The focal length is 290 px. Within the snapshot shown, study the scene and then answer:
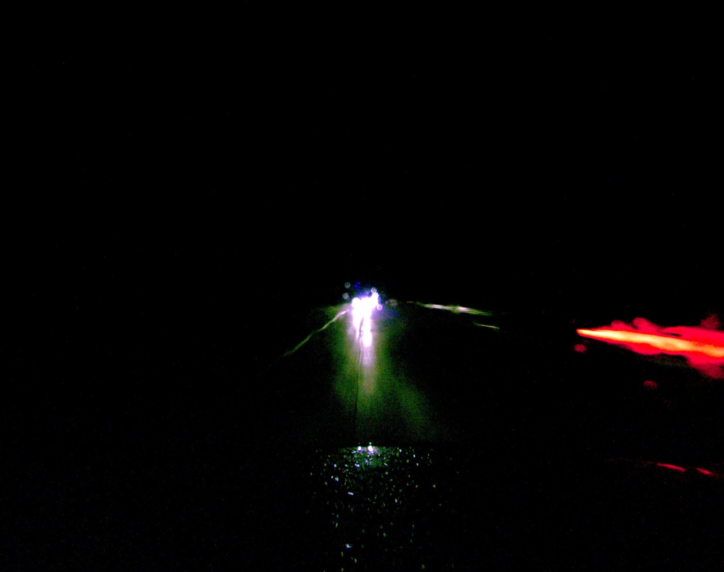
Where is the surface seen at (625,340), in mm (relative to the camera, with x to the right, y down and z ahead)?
(3180, 648, 3465)

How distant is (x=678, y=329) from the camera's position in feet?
9.84

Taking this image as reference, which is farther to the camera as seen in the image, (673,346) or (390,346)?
(390,346)

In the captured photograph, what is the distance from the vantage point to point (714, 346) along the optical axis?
2620 mm

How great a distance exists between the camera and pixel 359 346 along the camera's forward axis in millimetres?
9432

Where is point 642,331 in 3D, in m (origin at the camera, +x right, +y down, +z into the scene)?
(3.27, 0.52, 3.35)

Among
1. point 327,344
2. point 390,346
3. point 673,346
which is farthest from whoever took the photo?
point 327,344

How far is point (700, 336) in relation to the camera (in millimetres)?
2732

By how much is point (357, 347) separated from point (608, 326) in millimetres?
6636

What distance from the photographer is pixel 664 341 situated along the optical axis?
3.03 meters

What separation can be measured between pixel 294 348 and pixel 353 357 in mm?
2135

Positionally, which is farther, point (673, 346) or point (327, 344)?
point (327, 344)

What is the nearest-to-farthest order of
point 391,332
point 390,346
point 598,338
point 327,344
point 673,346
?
point 673,346 → point 598,338 → point 390,346 → point 327,344 → point 391,332

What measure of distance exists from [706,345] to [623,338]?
80cm

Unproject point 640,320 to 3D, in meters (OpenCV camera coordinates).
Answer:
(3.32, 0.40, 3.43)

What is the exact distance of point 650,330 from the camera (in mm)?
3214

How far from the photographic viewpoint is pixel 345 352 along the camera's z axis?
865 cm

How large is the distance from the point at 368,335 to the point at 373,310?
19980 mm

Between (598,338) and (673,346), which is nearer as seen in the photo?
(673,346)

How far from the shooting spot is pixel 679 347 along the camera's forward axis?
2843mm

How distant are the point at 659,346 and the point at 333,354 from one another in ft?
22.4

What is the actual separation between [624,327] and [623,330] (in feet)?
0.51

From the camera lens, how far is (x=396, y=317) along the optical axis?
844 inches
